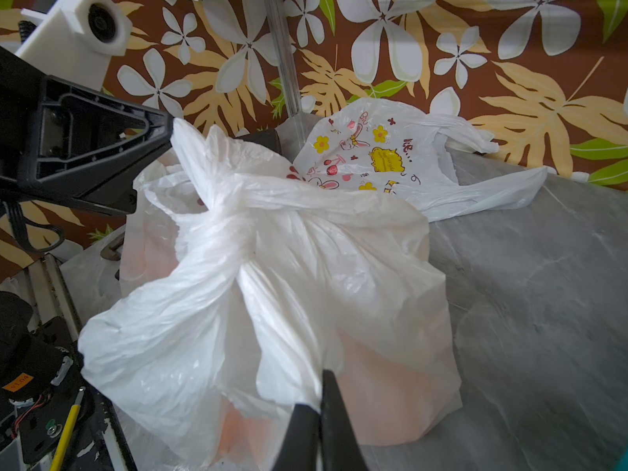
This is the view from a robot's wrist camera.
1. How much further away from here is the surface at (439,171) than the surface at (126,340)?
approximately 372 mm
